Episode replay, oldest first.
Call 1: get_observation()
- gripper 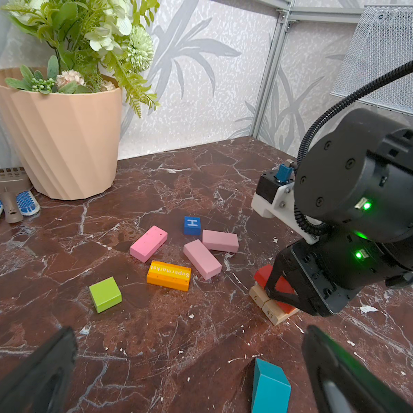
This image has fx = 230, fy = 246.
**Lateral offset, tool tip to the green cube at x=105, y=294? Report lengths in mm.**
Left 100 millimetres

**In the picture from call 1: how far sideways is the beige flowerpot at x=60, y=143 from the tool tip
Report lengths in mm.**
Left 196 millimetres

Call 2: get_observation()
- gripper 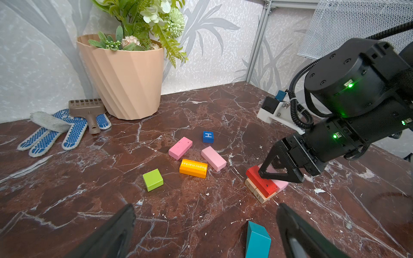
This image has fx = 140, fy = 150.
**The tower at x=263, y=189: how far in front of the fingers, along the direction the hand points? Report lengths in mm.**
141 millimetres

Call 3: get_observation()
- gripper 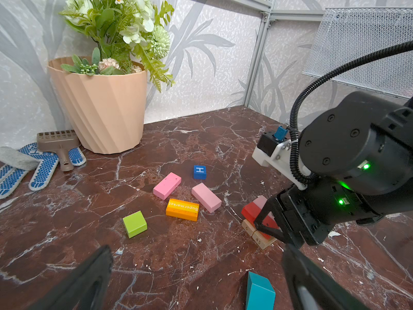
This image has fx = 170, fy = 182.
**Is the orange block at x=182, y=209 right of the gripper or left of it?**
Left

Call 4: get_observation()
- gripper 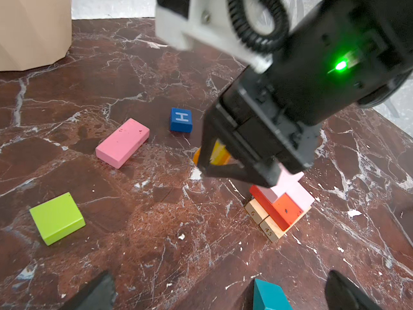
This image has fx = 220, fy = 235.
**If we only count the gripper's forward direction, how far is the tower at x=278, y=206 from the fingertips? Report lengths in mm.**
137 millimetres

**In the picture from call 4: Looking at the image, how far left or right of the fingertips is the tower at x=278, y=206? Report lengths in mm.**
Right 69 millimetres

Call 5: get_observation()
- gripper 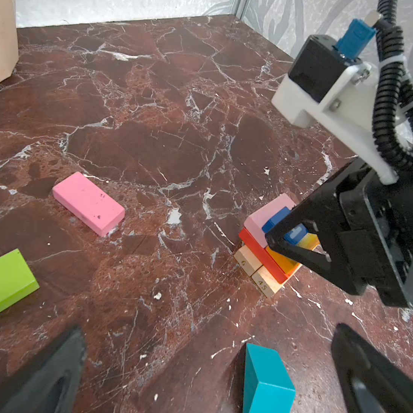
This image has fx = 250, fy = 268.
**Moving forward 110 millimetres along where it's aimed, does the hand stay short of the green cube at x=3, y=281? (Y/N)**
N

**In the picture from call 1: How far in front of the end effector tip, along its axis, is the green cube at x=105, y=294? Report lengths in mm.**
147 millimetres

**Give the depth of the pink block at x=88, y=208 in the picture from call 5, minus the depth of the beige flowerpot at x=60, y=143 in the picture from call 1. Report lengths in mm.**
-130 millimetres

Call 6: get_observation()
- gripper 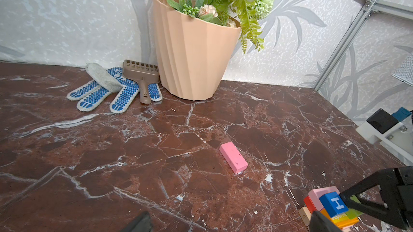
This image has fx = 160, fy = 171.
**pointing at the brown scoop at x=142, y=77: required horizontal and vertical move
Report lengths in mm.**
Left 218 millimetres / up 8 millimetres

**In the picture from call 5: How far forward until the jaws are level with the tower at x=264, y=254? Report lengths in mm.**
130 millimetres

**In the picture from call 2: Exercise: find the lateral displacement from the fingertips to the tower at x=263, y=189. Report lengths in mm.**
Right 116 millimetres

